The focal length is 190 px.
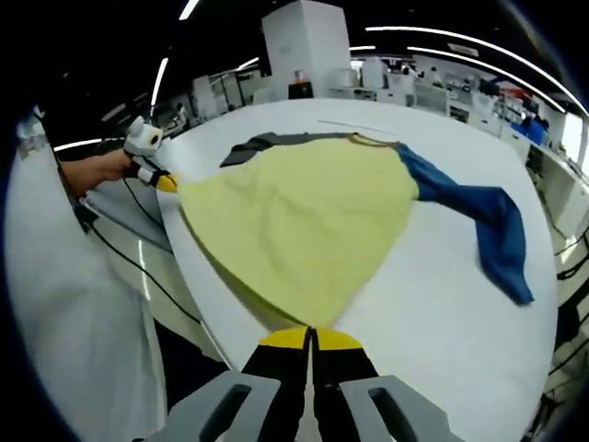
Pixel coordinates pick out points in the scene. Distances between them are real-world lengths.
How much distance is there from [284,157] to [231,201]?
0.462ft

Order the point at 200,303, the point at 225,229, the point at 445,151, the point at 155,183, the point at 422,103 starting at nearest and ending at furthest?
the point at 200,303, the point at 225,229, the point at 155,183, the point at 445,151, the point at 422,103

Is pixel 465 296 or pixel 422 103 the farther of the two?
pixel 422 103

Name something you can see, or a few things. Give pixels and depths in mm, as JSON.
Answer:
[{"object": "collar", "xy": [373, 141], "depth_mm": 398}]

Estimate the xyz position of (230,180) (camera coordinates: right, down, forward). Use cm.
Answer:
(-14.1, -10.5, 34.9)

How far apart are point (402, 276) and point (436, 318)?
51mm

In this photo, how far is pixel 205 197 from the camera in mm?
331

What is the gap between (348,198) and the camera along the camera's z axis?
24.1 cm

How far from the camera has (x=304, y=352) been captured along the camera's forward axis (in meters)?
0.08

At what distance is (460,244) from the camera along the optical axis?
6.39 inches

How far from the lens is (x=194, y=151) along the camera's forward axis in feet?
2.14

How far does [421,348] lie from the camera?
0.11 metres

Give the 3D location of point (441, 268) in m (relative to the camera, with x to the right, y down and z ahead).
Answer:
(0.133, 0.032, 0.153)

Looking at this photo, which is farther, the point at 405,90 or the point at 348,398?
the point at 405,90

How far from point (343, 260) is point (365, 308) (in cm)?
5.3

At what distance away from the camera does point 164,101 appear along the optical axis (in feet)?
11.66

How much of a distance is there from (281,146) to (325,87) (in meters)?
2.90

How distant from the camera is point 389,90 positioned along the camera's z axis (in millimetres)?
1710
